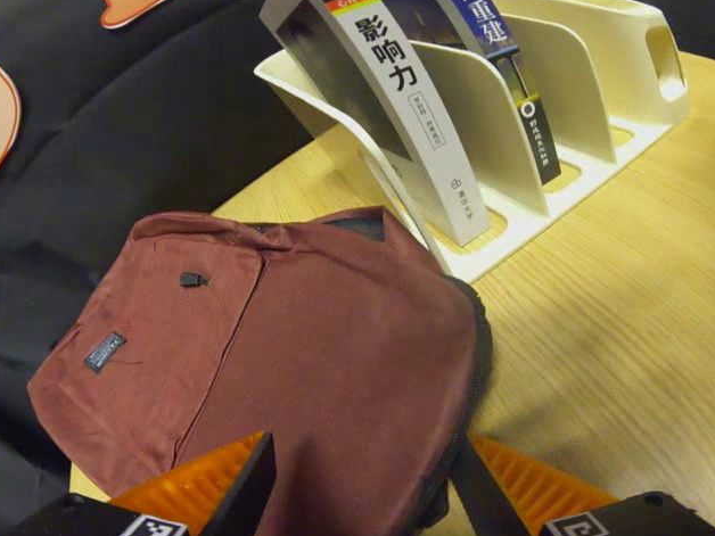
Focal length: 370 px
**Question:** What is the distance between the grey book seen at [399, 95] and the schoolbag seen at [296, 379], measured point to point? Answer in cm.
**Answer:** 19.9 cm

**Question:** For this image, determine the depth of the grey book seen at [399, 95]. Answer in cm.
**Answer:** 18.2 cm

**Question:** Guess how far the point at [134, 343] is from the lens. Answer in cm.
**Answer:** 29.4 cm

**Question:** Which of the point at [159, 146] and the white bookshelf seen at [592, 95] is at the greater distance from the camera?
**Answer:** the point at [159, 146]

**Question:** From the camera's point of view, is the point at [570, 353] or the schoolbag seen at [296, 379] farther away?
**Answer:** the schoolbag seen at [296, 379]

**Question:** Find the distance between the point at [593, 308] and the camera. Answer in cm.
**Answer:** 17.4 cm

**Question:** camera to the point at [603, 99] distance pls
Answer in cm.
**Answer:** 18.1 cm

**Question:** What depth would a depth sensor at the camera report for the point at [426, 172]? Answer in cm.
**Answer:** 21.9 cm

